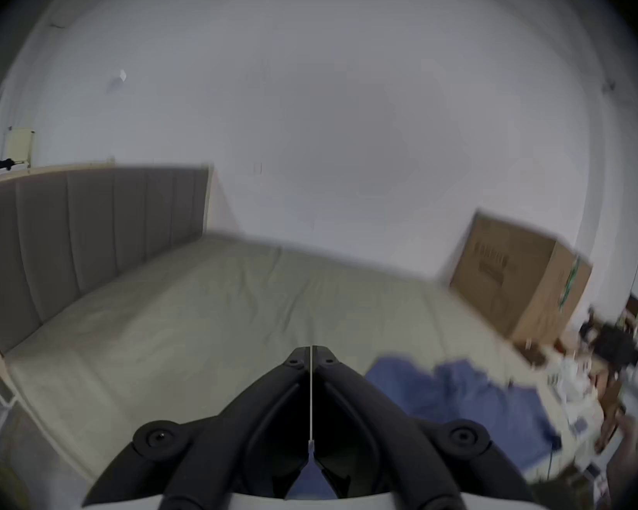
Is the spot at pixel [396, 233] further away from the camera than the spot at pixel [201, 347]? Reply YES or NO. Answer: YES
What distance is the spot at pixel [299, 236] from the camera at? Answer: approx. 116.4 cm
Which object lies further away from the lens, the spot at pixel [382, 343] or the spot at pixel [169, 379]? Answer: the spot at pixel [382, 343]
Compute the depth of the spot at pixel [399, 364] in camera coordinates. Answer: approx. 45.7 cm
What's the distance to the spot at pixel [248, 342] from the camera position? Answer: approx. 44.1 cm
